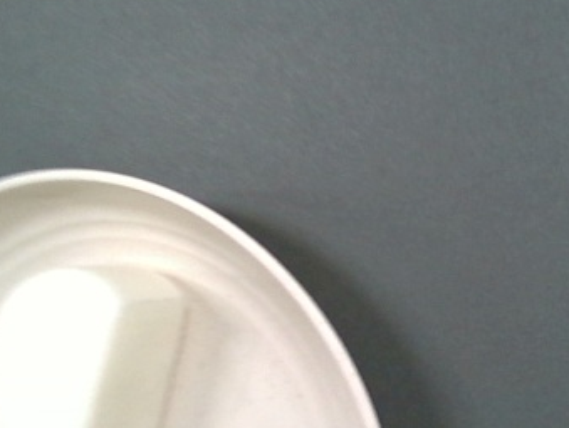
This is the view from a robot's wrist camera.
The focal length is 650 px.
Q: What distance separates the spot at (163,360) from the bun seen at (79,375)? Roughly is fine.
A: 27mm.
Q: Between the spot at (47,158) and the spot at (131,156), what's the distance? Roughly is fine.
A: 32mm.
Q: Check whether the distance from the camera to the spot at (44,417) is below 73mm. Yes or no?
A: No.
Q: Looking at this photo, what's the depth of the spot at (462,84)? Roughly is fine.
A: 180mm.
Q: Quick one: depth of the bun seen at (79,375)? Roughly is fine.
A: 175mm.
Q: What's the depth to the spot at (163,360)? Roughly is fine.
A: 195mm.
